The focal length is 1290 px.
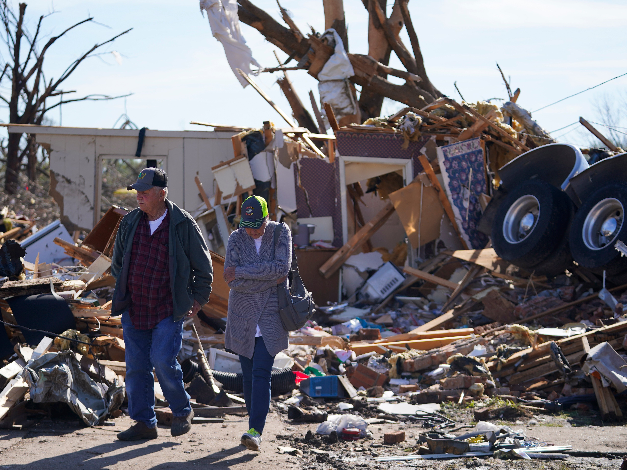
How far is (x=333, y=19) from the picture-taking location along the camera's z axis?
39.7 m

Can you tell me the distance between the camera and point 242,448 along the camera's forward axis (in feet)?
29.4

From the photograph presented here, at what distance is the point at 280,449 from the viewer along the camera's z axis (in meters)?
9.12

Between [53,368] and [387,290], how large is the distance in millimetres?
14024

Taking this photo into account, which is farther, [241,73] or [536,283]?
[241,73]

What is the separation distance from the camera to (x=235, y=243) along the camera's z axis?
29.2 feet

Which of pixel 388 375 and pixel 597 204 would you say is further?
pixel 597 204

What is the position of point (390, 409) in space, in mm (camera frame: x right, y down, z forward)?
(733, 1672, 12361)

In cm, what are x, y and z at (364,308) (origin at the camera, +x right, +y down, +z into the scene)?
(91, 130, 2300)

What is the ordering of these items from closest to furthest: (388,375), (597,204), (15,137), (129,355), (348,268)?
(129,355) < (388,375) < (597,204) < (348,268) < (15,137)

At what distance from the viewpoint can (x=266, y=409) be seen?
8.80 m

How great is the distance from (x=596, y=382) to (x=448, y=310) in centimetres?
897

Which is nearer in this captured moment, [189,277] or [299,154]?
[189,277]

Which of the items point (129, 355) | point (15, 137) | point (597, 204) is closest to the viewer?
point (129, 355)

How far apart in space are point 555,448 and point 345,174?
17671mm

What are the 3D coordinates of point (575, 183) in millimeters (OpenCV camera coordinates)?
(3974, -780, 19617)

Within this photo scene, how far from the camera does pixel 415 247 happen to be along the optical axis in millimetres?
24879

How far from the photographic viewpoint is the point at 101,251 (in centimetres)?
1768

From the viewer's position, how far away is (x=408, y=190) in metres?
24.7

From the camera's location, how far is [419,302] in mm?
22472

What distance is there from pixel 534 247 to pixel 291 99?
2001 centimetres

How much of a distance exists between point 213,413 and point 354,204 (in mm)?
17308

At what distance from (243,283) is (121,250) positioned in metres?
0.88
